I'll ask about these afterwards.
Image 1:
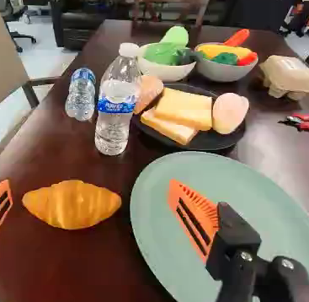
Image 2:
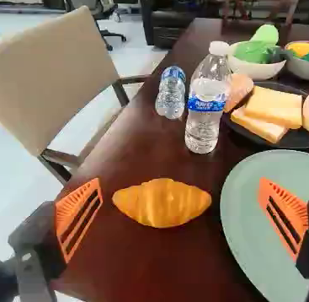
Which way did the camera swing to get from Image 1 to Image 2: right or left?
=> Left.
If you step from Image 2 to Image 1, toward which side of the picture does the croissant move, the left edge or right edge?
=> Left edge.
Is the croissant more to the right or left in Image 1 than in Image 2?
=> Left.
